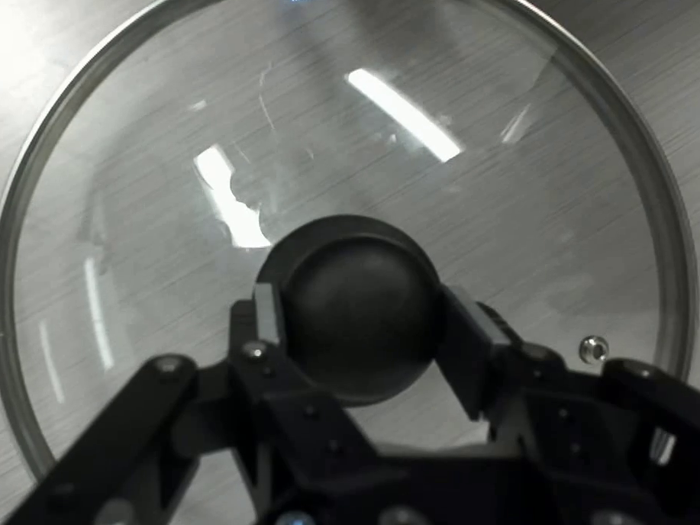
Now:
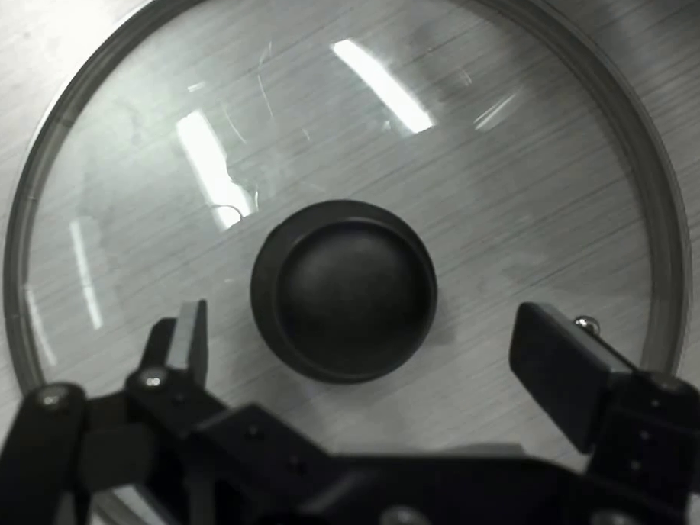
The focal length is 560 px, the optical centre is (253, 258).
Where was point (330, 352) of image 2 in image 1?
moved
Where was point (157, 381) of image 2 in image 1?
on the gripper
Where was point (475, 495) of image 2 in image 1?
on the gripper
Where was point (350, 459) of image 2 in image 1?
on the gripper
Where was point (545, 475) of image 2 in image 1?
on the gripper
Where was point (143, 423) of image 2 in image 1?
on the gripper
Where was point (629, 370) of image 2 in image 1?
on the gripper
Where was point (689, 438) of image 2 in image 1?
on the gripper
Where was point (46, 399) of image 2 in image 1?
on the gripper
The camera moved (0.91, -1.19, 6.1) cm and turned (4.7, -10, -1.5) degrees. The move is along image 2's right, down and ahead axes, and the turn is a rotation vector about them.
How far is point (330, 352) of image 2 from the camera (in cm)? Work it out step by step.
Same point in image 1: it moved, so can't triangulate
Estimated depth ≈ 17.1 cm
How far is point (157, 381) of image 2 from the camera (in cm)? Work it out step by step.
Same point in image 1: it moves with the camera, so can't triangulate
Estimated depth ≈ 11.4 cm
